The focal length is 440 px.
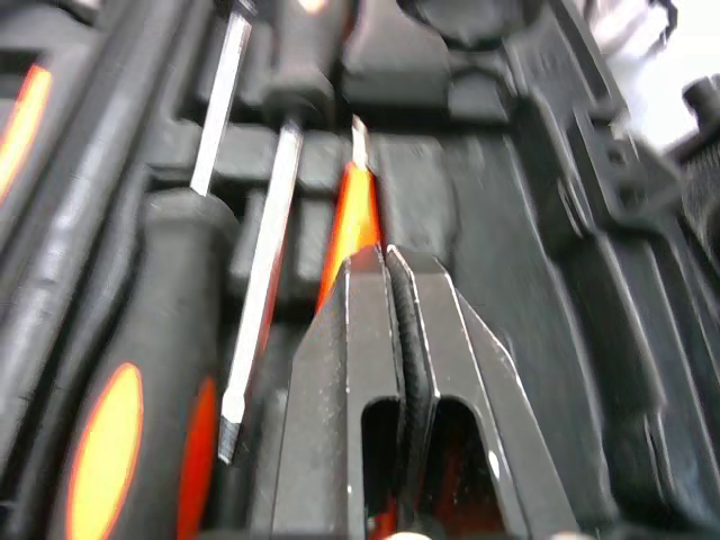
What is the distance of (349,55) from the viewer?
0.154 meters

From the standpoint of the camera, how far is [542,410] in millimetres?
104

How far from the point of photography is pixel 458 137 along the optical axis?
15.3 centimetres

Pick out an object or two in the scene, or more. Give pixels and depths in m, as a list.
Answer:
- slim orange screwdriver (354, 203): 0.114 m

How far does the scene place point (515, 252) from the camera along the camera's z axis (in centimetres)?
12.8

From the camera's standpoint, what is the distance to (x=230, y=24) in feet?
0.554

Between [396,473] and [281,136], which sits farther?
[281,136]

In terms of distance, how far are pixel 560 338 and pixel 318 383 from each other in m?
0.080

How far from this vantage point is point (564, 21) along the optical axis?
7.11 inches

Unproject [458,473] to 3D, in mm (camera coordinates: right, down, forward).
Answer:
(14, 28, 60)

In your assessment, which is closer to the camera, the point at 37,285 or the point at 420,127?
the point at 37,285

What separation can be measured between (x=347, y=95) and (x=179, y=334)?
0.099 meters

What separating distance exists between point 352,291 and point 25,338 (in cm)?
7.9

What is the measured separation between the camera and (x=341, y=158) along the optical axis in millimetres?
129

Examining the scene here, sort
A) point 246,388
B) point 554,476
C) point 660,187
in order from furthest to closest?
point 660,187
point 246,388
point 554,476

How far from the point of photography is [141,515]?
0.070 m

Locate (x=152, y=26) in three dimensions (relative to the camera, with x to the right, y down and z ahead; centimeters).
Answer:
(-7.5, -8.8, 15.9)
